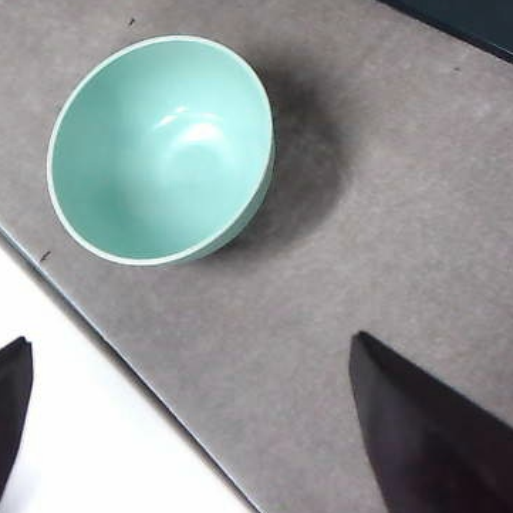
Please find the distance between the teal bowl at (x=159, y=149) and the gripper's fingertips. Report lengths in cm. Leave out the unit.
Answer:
25.5
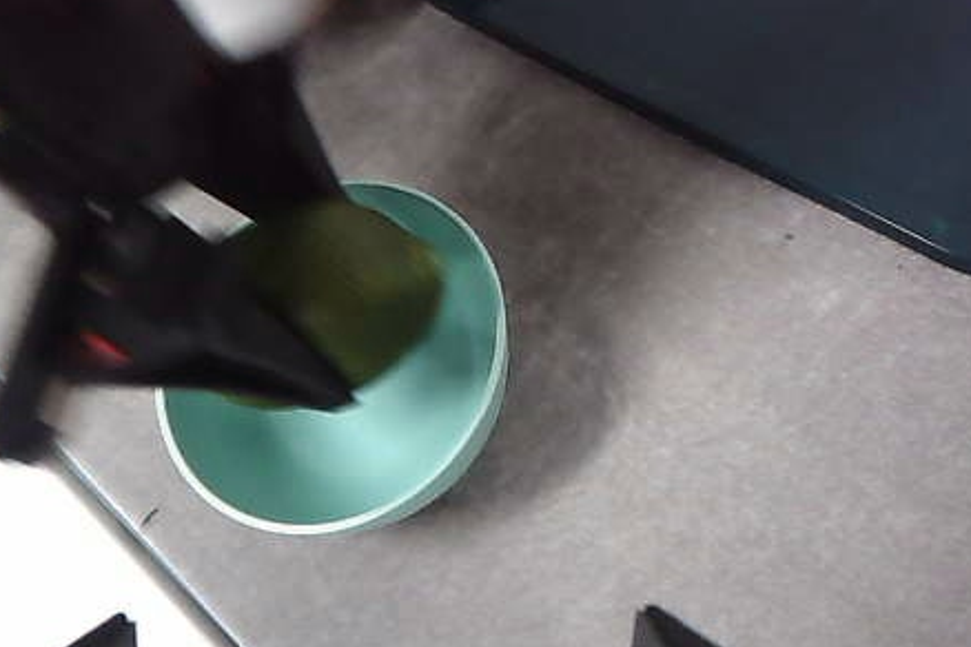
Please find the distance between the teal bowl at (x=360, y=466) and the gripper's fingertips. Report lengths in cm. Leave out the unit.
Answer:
23.3
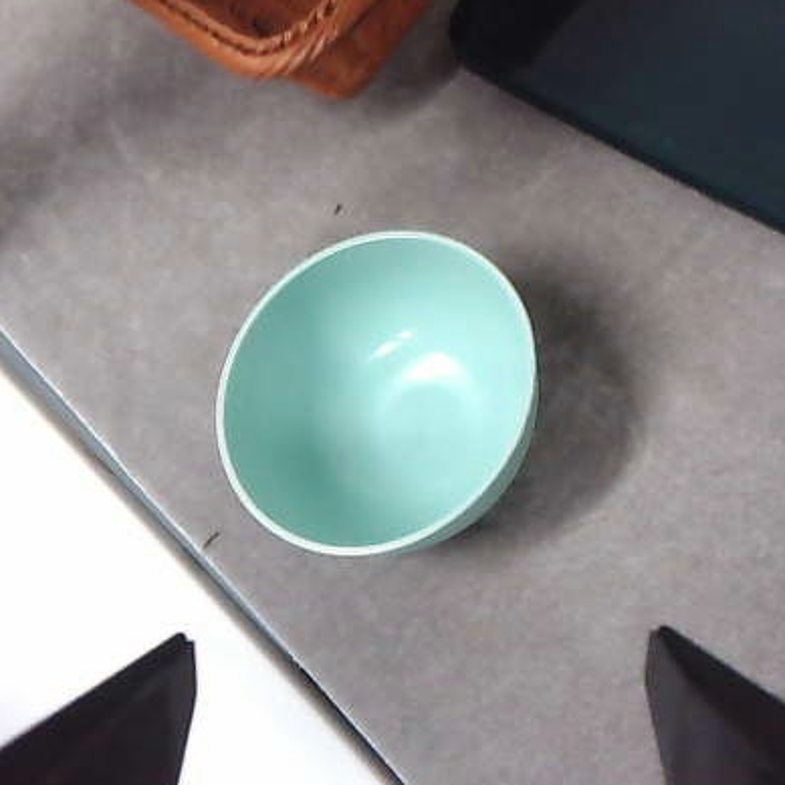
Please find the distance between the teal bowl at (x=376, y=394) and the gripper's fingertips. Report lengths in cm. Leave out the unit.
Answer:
25.4
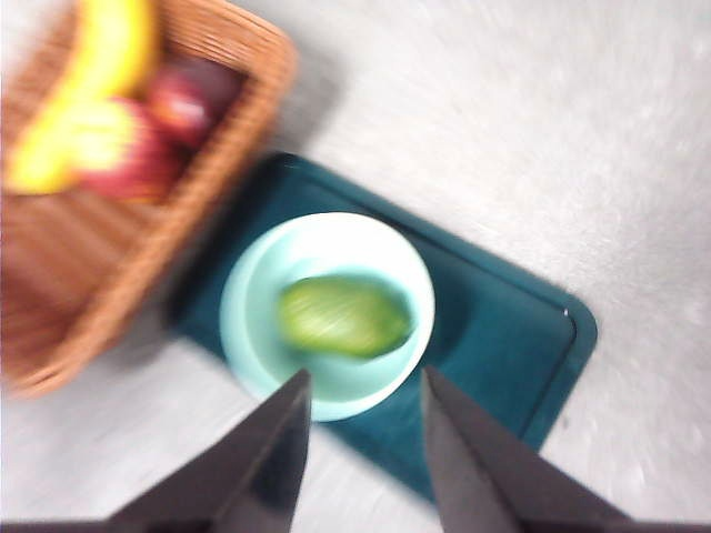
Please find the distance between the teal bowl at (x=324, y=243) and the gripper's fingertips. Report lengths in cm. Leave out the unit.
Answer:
20.6
